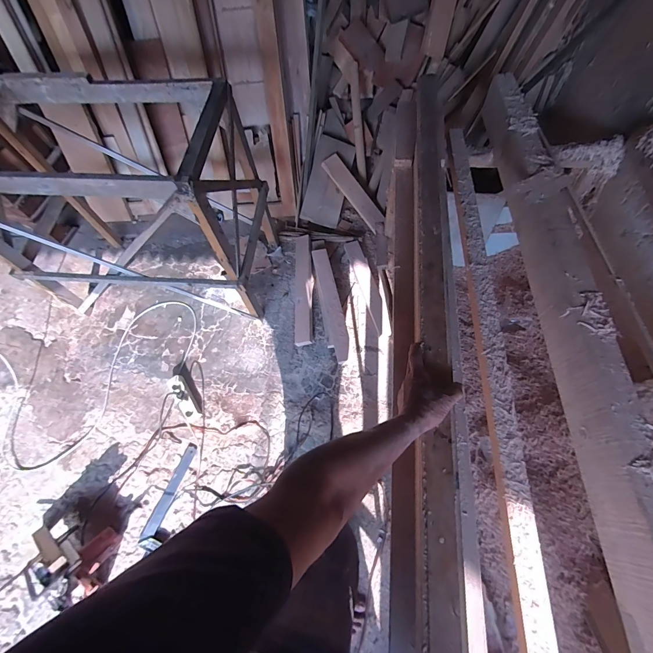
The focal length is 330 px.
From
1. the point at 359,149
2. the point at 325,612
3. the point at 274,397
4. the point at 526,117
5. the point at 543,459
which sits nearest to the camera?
the point at 325,612

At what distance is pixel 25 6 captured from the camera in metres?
1.38

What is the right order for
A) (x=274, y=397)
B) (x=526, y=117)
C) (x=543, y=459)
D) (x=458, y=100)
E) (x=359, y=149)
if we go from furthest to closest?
(x=359, y=149) > (x=458, y=100) > (x=274, y=397) > (x=543, y=459) > (x=526, y=117)

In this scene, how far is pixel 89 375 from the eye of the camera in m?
1.47

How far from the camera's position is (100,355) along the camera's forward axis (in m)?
1.50

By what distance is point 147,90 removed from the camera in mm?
1031

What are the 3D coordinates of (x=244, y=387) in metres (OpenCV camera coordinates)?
(-0.344, 0.256, 1.394)

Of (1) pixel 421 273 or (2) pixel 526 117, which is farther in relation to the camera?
(2) pixel 526 117

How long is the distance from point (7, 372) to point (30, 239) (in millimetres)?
614

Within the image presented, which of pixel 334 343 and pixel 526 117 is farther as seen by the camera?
pixel 334 343

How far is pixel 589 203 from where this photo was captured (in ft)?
3.73

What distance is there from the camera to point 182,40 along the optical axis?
1375 mm

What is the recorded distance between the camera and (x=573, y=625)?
3.042 feet

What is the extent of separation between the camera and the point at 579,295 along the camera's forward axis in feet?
2.31

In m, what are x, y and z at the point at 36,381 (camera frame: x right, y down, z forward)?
(-1.281, 0.242, 1.460)

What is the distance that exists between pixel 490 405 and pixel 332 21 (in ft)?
6.36

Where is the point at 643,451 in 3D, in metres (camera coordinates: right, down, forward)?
(0.541, 0.213, 0.565)

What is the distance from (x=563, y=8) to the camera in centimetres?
107.3

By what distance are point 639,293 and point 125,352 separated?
191.2 centimetres

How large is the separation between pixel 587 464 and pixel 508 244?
1.10 m

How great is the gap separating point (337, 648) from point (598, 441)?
0.57 m

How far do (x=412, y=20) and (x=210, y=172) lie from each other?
3.907ft

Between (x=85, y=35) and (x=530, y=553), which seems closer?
(x=530, y=553)
